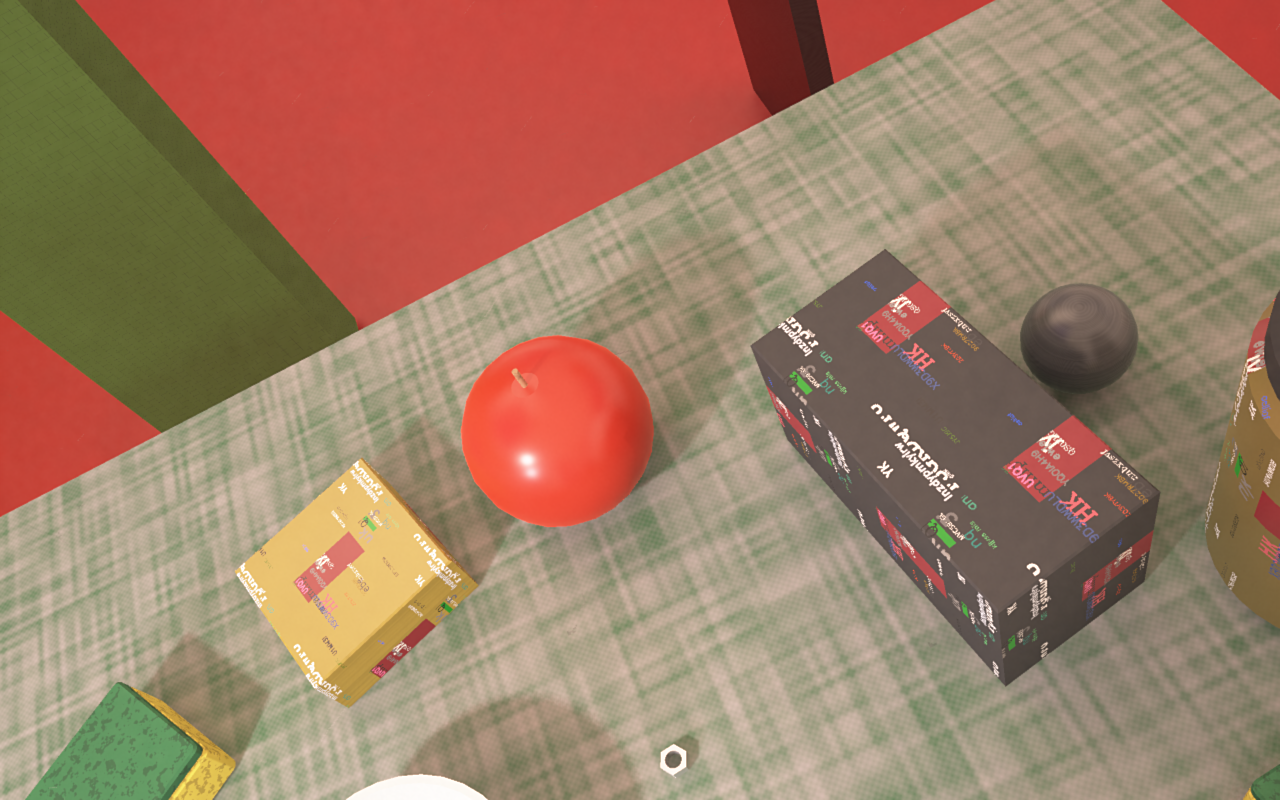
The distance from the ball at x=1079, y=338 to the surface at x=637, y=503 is 18.9 centimeters.
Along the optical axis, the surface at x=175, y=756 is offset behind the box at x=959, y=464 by 8.4 centimeters.
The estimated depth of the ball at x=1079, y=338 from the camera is 41.6 centimeters.
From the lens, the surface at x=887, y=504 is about 38.0 centimeters away.
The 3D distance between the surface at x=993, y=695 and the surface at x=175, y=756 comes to 31.8 centimeters.
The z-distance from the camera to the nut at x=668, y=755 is 41.9 centimeters.
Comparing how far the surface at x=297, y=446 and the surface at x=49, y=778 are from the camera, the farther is the surface at x=297, y=446.
